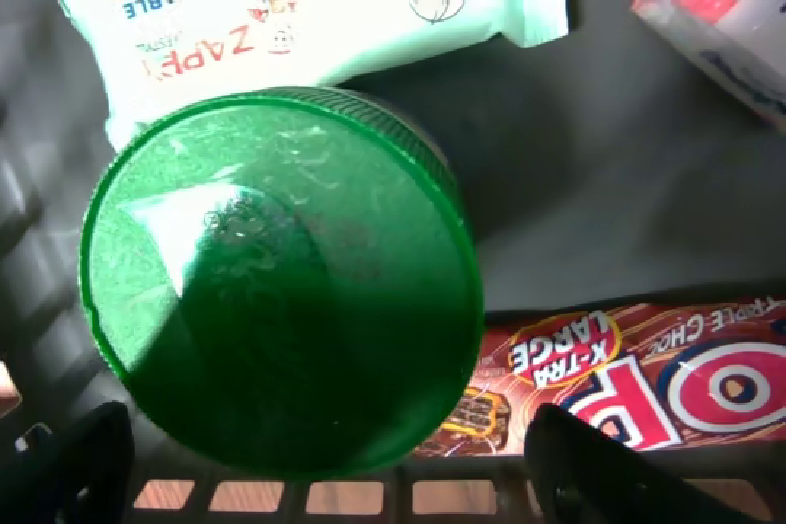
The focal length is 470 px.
Q1. Is the fingertip distance to the red snack packet seen at column 665, row 371 shorter than 6 cm? (Y/N)
A1. N

